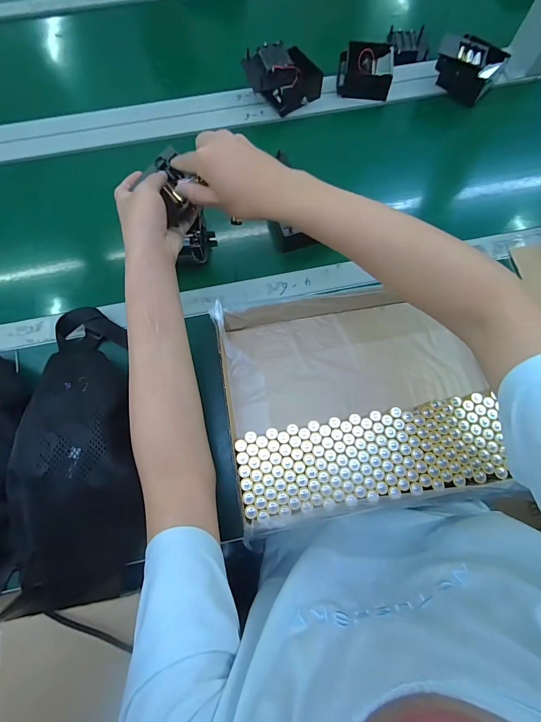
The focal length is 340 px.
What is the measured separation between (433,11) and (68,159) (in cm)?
109.6

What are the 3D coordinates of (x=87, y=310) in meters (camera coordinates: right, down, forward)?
(-0.252, -0.070, 0.463)

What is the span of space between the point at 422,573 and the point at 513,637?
131 millimetres

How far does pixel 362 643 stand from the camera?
0.804ft

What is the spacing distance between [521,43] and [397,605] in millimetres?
913

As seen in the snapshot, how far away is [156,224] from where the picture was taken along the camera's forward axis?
38.2 centimetres

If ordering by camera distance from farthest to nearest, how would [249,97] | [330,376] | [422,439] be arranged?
[249,97]
[330,376]
[422,439]

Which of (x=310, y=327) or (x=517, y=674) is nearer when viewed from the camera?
(x=517, y=674)

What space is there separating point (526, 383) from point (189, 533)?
0.307 meters

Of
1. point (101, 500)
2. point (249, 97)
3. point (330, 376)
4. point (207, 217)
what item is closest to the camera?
point (101, 500)

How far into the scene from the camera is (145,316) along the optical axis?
371 mm

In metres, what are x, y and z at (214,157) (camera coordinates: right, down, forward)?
(-0.057, -0.207, 0.341)

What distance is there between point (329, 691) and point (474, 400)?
0.318 meters

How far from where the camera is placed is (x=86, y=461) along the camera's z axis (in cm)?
35.0

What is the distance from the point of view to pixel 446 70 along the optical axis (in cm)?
59.5

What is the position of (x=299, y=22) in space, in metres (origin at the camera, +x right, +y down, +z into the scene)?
(0.096, -1.108, 1.101)

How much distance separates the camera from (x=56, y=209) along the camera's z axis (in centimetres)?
104.0

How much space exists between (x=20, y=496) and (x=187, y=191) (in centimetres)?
37.2

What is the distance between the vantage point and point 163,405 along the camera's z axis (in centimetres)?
36.0

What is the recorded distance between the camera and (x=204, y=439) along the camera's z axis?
0.399 m

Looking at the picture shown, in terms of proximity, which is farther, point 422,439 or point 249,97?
point 249,97

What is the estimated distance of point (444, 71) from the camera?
23.56 inches
